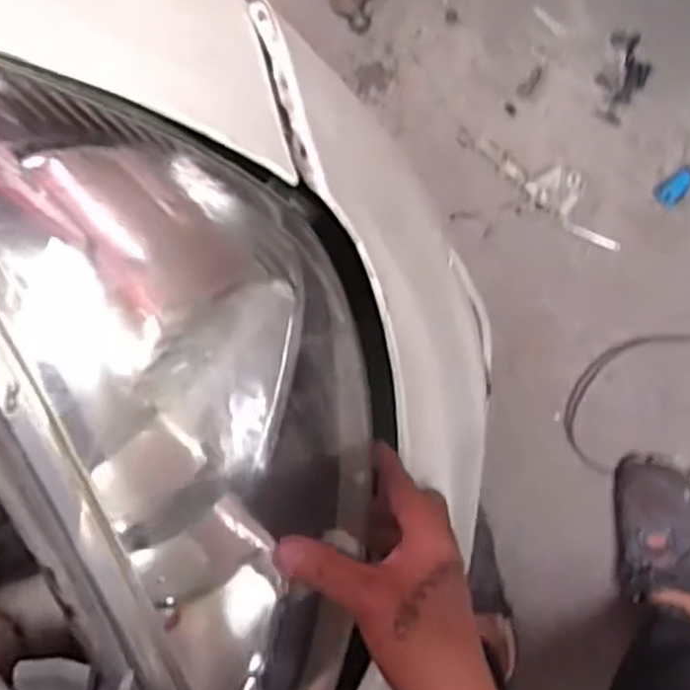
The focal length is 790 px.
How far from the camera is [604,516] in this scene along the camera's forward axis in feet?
3.61

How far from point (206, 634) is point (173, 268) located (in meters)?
0.27

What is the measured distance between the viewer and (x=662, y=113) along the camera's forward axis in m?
1.02

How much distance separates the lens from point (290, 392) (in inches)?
22.10

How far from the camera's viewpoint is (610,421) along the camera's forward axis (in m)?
1.11

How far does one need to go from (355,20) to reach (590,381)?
0.61 metres

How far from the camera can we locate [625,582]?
1092 mm

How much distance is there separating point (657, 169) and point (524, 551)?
1.815 ft

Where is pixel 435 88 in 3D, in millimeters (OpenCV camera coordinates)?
(135, -381, 1110)

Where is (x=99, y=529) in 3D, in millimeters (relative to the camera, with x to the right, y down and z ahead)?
(-123, 88, 420)

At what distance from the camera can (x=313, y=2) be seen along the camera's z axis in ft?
3.74

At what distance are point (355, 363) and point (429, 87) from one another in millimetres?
709

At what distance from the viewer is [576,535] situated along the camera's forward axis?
1116 mm

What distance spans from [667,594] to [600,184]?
538mm

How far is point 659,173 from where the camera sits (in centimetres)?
102.7

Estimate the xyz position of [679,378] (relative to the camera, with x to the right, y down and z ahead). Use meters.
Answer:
(0.460, 0.039, 1.090)

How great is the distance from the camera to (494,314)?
1130 millimetres

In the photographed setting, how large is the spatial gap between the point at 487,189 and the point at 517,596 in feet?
1.84
